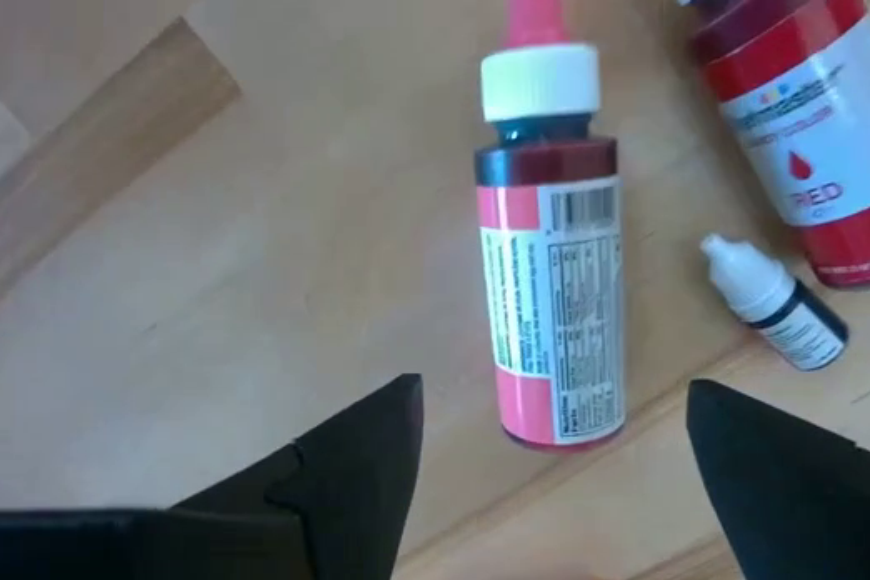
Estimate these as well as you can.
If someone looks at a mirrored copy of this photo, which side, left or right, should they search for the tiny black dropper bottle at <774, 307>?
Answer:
Left
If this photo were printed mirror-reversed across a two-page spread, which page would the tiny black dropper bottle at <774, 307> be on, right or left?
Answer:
Left
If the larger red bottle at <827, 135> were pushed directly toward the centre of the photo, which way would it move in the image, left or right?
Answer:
Left
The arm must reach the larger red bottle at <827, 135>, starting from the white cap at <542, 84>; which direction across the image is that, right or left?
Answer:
Right
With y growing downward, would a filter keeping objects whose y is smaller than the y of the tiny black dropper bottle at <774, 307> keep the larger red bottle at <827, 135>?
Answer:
Yes
